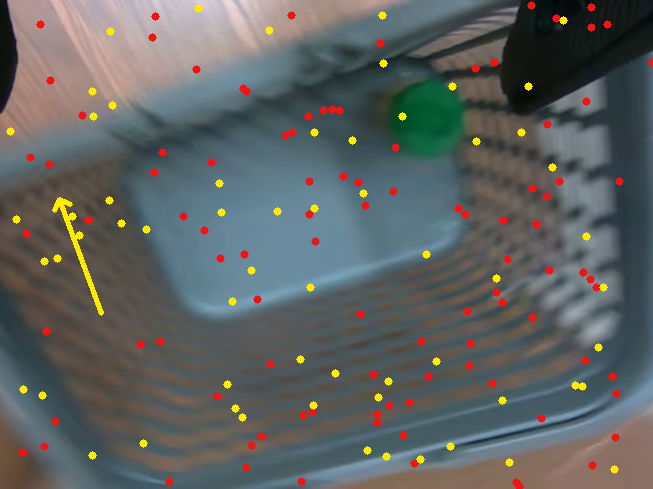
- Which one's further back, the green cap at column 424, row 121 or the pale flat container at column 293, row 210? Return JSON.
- {"value": "pale flat container"}
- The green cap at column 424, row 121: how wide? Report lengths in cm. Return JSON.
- {"value_cm": 6.5}
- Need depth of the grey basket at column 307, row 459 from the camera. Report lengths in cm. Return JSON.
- {"value_cm": 34.0}
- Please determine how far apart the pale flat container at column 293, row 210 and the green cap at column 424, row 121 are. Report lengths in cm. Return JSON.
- {"value_cm": 17.7}
